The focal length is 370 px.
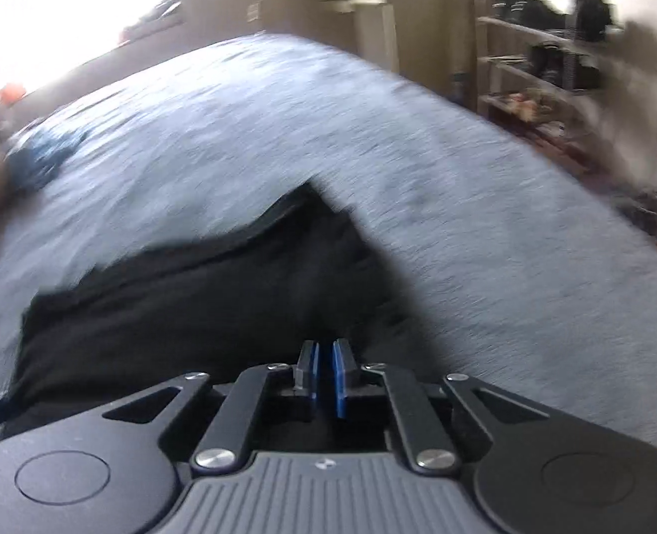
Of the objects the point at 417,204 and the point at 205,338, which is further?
the point at 417,204

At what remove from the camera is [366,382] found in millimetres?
94

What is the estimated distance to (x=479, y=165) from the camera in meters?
0.257

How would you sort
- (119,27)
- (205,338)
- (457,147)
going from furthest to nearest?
(119,27)
(457,147)
(205,338)

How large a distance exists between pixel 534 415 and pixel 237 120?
414 mm

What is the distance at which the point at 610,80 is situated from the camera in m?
0.858

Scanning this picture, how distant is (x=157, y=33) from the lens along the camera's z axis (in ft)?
5.881

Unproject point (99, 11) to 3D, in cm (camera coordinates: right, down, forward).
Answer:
(-145.4, -165.2, 161.7)

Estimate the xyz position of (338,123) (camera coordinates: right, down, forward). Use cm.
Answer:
(1.0, -14.0, 34.4)

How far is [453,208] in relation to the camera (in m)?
0.219

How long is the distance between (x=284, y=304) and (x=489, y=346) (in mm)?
89

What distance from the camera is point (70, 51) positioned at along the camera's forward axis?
66.86 inches

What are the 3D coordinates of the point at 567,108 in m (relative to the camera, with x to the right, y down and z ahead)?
(0.858, -0.574, 1.051)

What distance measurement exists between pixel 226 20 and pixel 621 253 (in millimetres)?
2371

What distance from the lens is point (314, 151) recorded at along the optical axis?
300mm

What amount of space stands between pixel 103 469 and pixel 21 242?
0.369m

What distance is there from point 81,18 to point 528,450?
2.776 meters

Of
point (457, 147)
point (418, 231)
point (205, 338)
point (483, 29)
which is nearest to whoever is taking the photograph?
point (205, 338)

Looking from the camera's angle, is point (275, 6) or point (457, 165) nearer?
point (457, 165)

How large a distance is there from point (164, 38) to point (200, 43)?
0.238 metres

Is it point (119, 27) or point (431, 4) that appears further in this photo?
point (119, 27)

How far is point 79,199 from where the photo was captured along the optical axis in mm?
323

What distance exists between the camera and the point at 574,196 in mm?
217
